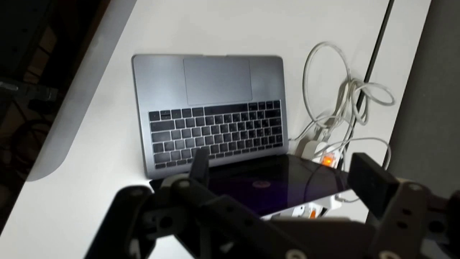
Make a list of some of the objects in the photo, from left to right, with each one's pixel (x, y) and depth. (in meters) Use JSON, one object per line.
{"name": "silver laptop", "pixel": [233, 108], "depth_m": 0.519}
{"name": "white power strip", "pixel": [330, 157], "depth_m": 0.587}
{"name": "white cable", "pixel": [347, 111], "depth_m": 0.657}

